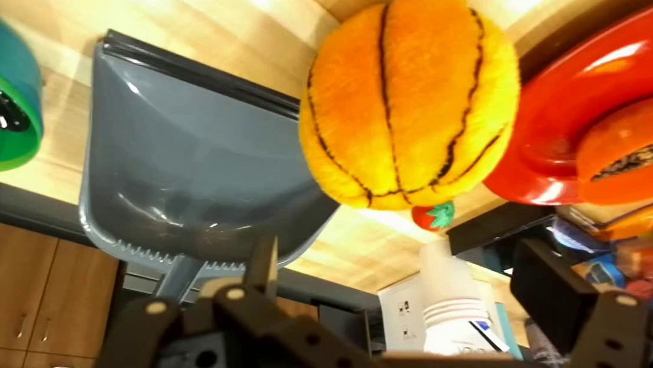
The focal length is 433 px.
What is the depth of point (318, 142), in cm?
25.5
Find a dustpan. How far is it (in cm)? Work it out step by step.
Pixel: (199, 151)
Edges: (88, 134), (327, 222)
Apparent size = sqrt((327 - 88)^2 + (222 - 134)^2) = 255 px
Actual size: about 21.6 cm
Distance = focal length * actual size / apparent size = 433 * 21.6 / 255 = 36.7 cm
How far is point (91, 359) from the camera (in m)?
2.086
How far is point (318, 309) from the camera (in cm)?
340.7
